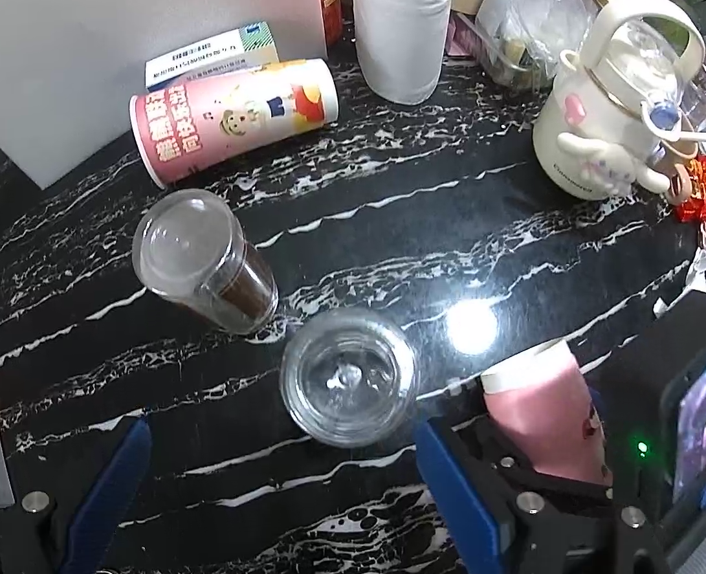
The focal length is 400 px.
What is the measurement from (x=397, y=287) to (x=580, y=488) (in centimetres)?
20.1

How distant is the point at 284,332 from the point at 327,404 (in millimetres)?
151

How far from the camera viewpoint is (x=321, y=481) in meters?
0.268

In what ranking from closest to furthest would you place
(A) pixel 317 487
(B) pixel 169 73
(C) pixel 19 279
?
(A) pixel 317 487 → (B) pixel 169 73 → (C) pixel 19 279

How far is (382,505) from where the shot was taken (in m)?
0.262

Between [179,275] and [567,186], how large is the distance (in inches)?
12.70

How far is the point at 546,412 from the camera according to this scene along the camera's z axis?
0.206 meters

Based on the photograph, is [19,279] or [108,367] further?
[19,279]

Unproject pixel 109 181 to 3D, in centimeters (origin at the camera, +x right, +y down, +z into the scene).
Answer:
(-24.9, -11.5, 34.7)

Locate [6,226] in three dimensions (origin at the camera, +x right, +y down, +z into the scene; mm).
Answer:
(-407, -81, 338)

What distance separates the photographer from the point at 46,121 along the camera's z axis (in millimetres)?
285

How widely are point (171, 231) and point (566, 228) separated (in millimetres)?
321

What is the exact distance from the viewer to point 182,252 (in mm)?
189

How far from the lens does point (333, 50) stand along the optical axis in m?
0.388

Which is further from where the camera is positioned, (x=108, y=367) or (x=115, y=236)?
(x=115, y=236)

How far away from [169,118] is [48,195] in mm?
216

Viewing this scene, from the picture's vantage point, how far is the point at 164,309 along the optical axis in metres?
0.306

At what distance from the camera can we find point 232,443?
0.275 m

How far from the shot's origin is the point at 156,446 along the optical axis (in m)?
0.273

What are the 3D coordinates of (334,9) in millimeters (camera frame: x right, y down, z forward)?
(-6, -292, 344)

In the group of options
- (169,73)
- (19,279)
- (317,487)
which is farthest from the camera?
(19,279)

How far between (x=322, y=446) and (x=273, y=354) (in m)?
0.079
